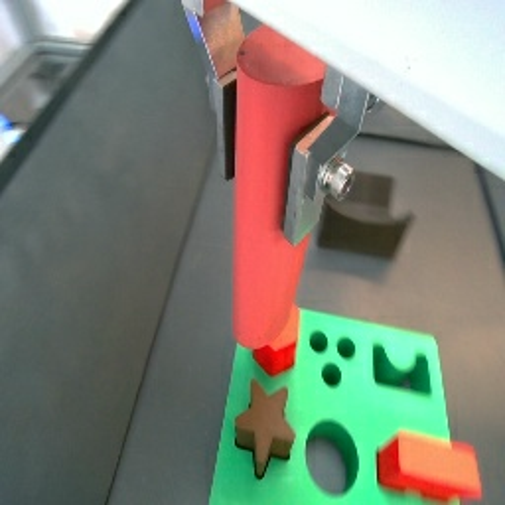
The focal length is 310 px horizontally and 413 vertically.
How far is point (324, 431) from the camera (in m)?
0.343
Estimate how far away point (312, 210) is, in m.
0.154
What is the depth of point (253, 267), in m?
0.186
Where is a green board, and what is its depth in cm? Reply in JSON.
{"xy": [354, 385], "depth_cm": 33.7}
